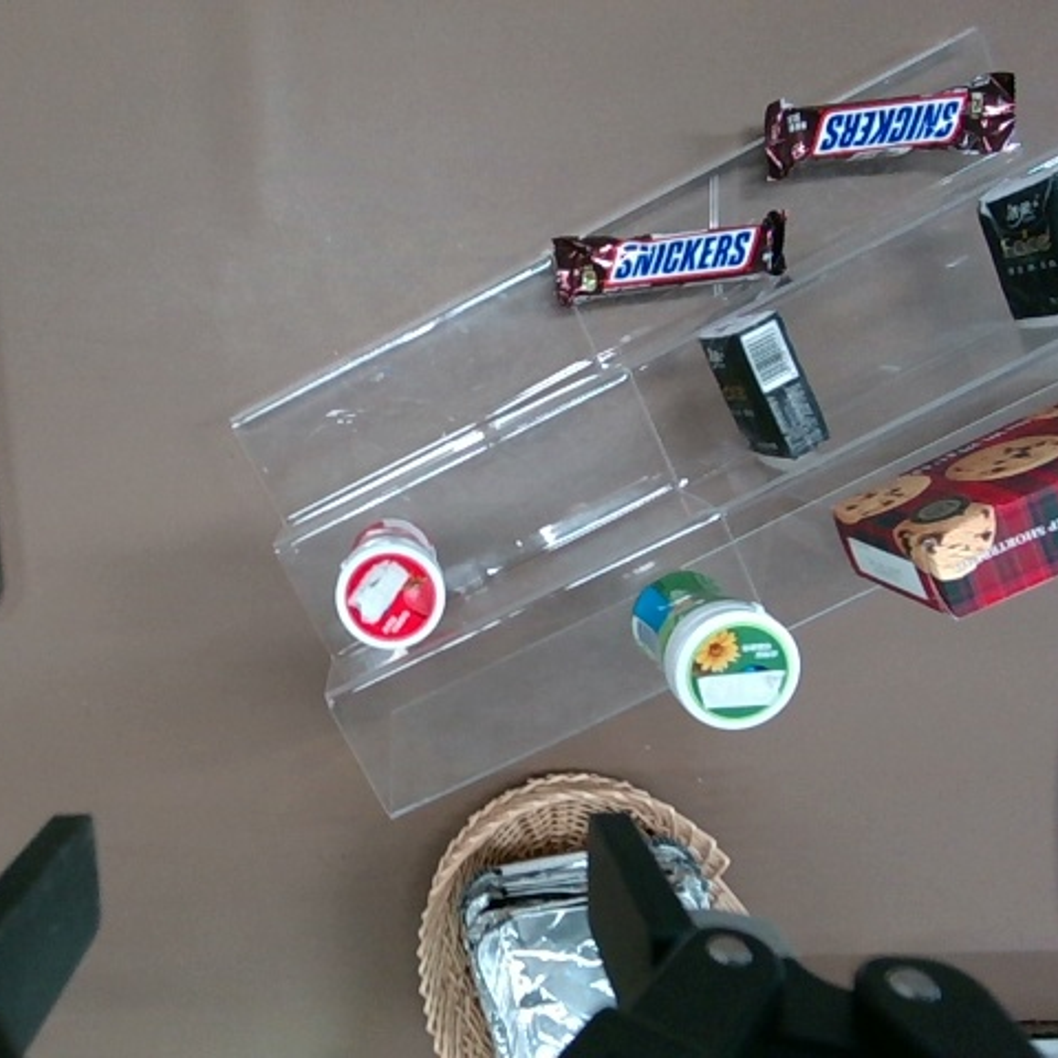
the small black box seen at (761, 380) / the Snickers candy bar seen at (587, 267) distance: 13.0 cm
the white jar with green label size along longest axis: 8.2 cm
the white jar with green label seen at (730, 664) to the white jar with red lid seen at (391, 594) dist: 15.0 cm
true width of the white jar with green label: 4.7 cm
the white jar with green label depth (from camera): 35.2 cm
